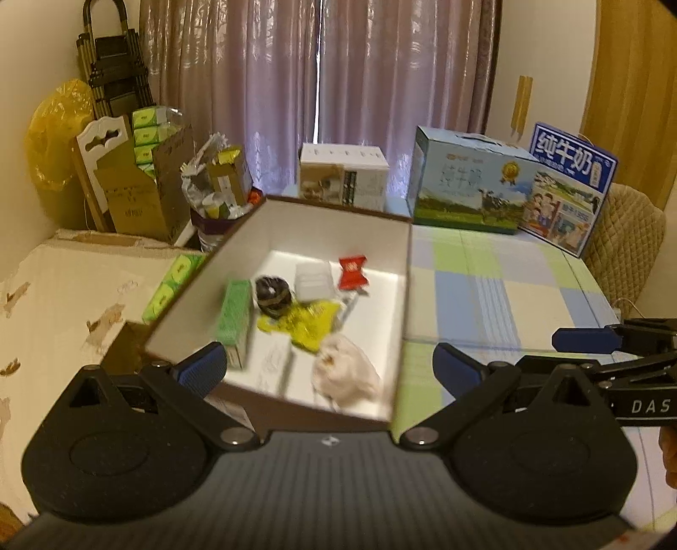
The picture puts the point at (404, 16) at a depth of 109cm.
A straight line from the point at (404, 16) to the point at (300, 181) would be 116cm long.
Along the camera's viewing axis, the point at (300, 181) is 62cm out.
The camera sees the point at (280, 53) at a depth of 128cm.
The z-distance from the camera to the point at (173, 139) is 104cm.
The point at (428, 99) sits 131cm from the camera.
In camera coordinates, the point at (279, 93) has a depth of 141cm.
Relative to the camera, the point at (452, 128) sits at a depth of 134cm.
